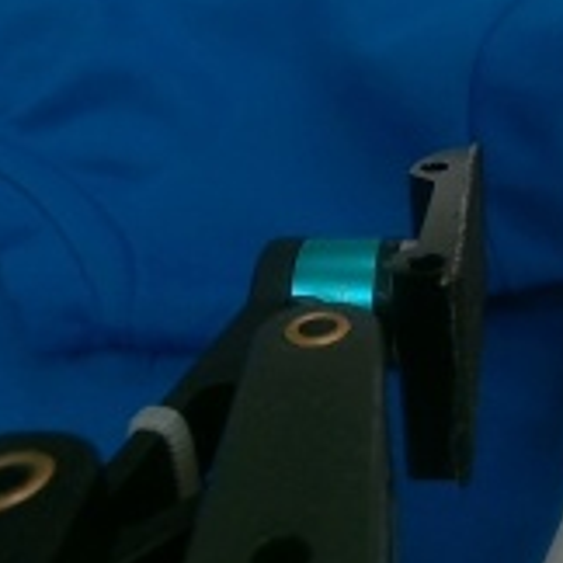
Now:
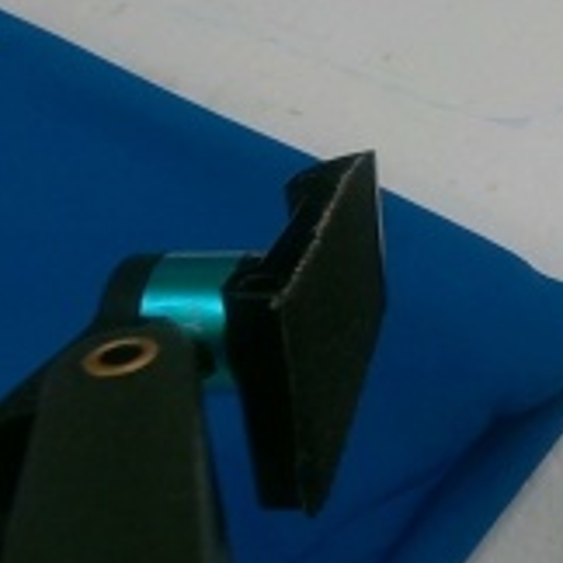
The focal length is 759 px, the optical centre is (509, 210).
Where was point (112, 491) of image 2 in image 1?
on the gripper
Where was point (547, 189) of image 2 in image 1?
out of view
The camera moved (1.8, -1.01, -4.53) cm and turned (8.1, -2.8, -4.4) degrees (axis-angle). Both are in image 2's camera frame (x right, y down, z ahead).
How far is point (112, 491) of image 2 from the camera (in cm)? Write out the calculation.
Same point in image 1: it moves with the camera, so can't triangulate
Estimated depth ≈ 5.4 cm
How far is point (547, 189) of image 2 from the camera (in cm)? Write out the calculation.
Same point in image 1: out of view, so can't triangulate
Estimated depth ≈ 22.5 cm
